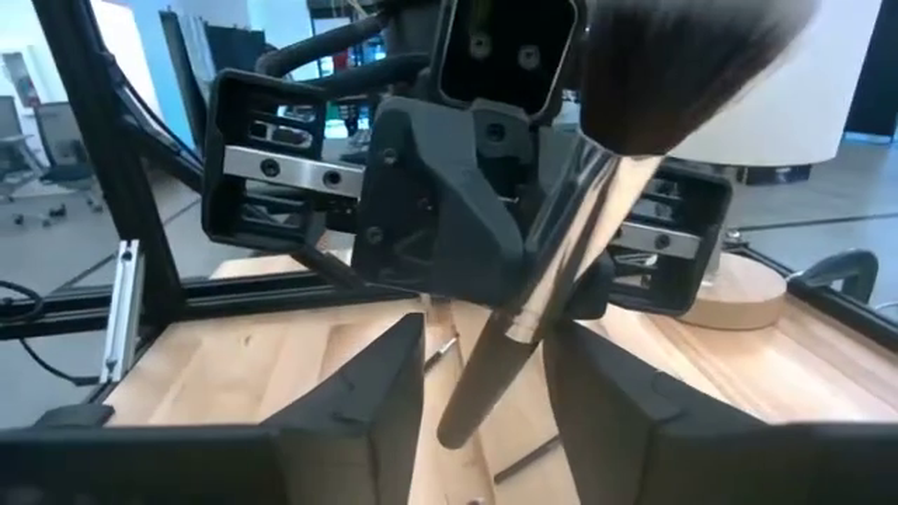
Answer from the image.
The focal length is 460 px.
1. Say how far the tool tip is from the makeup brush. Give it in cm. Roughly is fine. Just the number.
7
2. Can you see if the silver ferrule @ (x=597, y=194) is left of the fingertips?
No.
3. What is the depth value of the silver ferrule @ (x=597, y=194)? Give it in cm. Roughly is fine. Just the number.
8
